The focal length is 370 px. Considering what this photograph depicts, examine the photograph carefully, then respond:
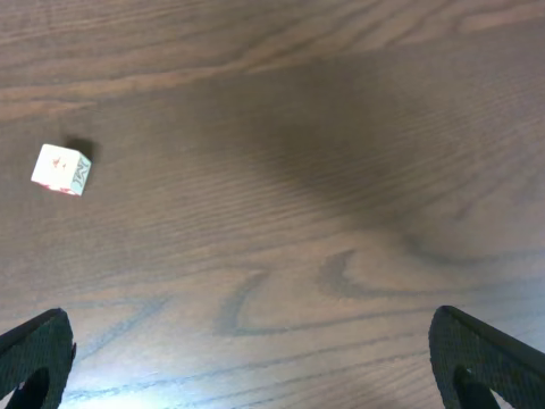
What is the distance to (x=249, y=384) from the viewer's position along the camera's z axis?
0.290 meters

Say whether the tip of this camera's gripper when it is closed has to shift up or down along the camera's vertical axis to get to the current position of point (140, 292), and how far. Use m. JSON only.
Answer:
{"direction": "down", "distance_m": 0.037}

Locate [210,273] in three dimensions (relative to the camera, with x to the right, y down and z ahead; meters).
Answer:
(-0.051, 0.057, 0.302)

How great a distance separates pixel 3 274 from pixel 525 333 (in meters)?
0.438

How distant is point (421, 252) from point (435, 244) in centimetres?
1.5

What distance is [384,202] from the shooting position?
1.103 ft

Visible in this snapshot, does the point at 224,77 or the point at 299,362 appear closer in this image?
the point at 299,362

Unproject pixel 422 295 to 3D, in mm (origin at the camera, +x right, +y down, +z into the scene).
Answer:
(128, 78, 325)

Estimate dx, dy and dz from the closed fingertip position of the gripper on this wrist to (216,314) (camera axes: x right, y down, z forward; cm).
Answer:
(-3.9, 5.4, 20.2)

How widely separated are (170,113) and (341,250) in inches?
7.59

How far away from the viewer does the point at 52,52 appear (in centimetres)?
31.9

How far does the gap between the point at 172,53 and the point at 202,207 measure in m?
0.149

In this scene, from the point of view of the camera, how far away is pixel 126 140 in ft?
1.028

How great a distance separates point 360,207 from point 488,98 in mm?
176

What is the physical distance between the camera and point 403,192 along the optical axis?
1.118ft

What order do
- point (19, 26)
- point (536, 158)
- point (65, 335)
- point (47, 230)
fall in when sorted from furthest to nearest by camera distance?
1. point (536, 158)
2. point (19, 26)
3. point (47, 230)
4. point (65, 335)

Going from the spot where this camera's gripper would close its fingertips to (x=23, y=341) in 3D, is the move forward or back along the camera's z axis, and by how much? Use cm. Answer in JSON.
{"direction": "back", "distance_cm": 2.1}

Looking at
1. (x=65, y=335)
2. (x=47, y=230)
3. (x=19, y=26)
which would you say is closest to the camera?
(x=65, y=335)

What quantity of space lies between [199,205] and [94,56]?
6.69 inches

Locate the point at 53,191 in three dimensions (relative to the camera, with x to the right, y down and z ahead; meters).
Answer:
(-0.184, -0.011, 0.296)

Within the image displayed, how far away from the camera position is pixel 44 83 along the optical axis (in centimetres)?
31.3

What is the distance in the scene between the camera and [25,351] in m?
0.075

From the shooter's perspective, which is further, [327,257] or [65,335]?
[327,257]

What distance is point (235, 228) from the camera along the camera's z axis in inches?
12.30

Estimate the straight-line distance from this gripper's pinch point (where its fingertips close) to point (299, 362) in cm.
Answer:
22.6

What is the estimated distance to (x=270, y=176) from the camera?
1.069 feet

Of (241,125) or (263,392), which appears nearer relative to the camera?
(263,392)
